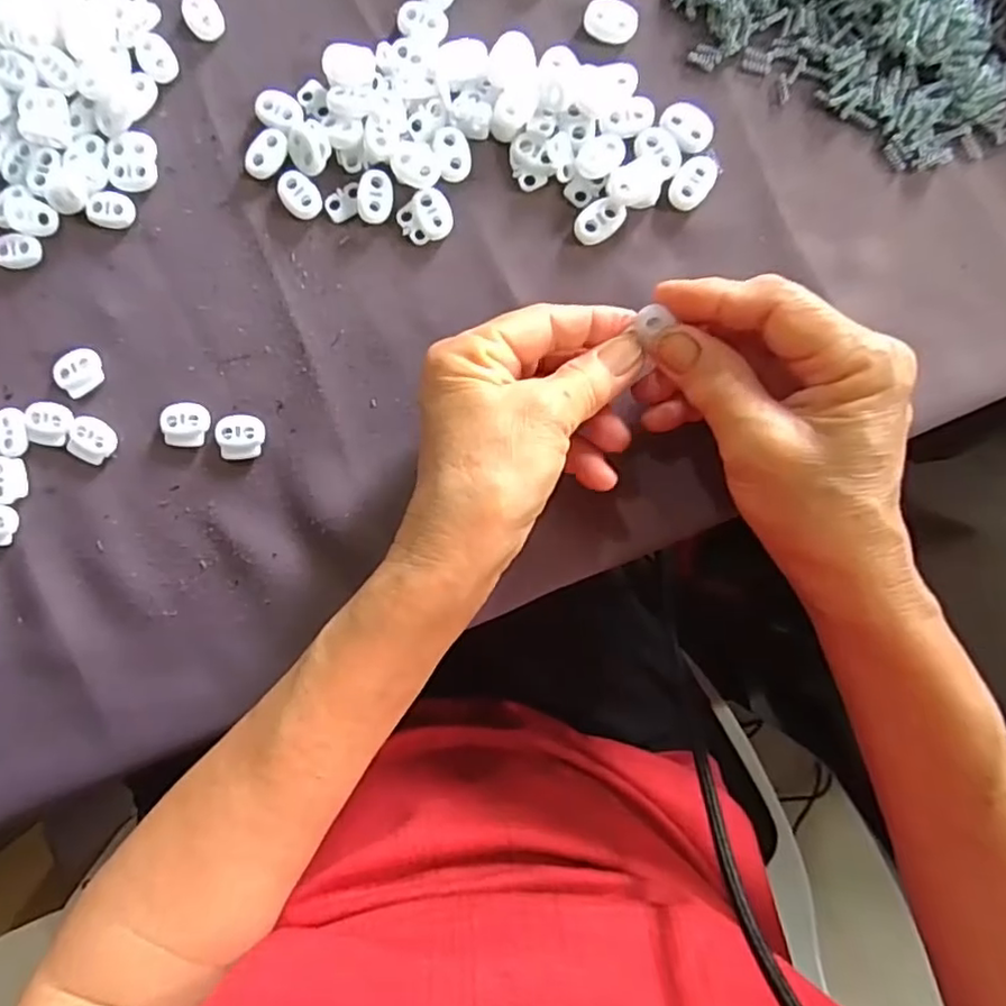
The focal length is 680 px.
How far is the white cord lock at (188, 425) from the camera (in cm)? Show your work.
Edge pixels: (158, 425), (211, 425)
True size ≈ 2.3 cm
Apparent size = 211 - 158 = 53 px
Depth = focal length · true size / apparent size = 680 · 2.3 / 53 = 29.5 cm
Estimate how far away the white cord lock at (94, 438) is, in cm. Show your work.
Edge pixels: (68, 430), (115, 450)
True size ≈ 2.3 cm
Apparent size = √((115 - 68)² + (450 - 430)²) = 51 px
Depth = focal length · true size / apparent size = 680 · 2.3 / 51 = 30.7 cm
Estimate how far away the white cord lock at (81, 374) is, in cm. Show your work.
Edge pixels: (58, 388), (100, 357)
True size ≈ 2.4 cm
Apparent size = √((100 - 58)² + (388 - 357)²) = 52 px
Depth = focal length · true size / apparent size = 680 · 2.4 / 52 = 31.4 cm
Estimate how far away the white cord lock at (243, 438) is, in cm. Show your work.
Edge pixels: (213, 437), (266, 437)
True size ≈ 2.3 cm
Apparent size = 266 - 213 = 53 px
Depth = focal length · true size / apparent size = 680 · 2.3 / 53 = 29.5 cm
